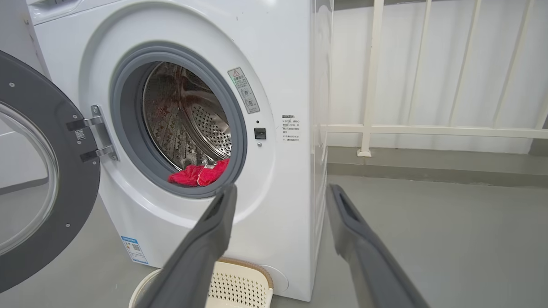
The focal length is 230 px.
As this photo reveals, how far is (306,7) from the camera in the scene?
323 mm

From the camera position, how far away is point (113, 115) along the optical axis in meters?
0.52

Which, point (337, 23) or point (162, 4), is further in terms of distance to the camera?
point (337, 23)

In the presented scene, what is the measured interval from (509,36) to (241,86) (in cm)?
129.8

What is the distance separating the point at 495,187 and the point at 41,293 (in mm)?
1854

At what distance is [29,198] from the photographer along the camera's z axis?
1292 mm

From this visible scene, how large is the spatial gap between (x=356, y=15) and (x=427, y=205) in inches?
37.98

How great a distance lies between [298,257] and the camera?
49.6 cm

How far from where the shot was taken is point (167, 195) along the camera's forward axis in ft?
1.86

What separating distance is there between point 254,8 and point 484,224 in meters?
1.04

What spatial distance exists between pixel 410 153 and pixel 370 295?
143.6cm

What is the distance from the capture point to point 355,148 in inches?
54.14

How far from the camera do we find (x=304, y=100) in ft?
1.21

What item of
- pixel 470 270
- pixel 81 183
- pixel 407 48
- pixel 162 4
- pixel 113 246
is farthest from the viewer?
pixel 407 48

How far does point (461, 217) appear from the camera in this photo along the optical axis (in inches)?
33.20

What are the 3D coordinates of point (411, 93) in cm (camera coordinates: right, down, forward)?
(71.0, -31.4, 118.1)

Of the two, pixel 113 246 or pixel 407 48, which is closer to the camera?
pixel 113 246

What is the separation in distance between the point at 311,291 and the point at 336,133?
3.262 feet

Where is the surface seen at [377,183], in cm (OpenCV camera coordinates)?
(52.7, 15.3, 113.9)

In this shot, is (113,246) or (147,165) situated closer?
(147,165)

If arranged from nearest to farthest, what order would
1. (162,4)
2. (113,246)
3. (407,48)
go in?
(162,4)
(113,246)
(407,48)

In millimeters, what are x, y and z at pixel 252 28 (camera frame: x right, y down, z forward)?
(-33, -189, 352)

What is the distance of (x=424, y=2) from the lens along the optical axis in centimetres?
104.9
